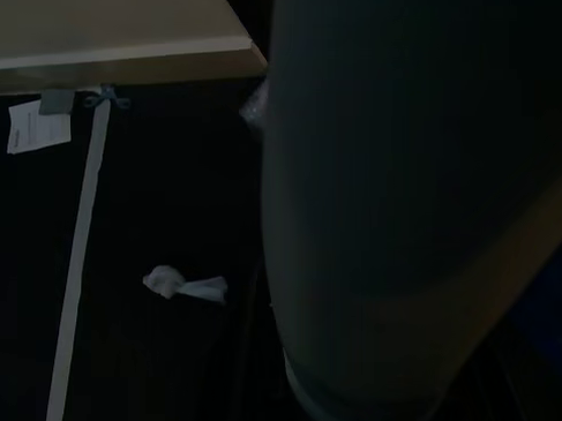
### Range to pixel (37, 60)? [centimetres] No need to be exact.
Approximately 79 cm.

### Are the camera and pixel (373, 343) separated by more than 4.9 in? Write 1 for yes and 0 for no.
0

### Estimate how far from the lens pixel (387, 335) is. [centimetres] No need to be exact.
Approximately 6 cm.

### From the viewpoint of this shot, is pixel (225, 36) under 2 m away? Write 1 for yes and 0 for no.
1

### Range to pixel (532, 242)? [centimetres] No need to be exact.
Approximately 6 cm.

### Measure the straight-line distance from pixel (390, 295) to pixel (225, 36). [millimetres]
Approximately 666 mm.

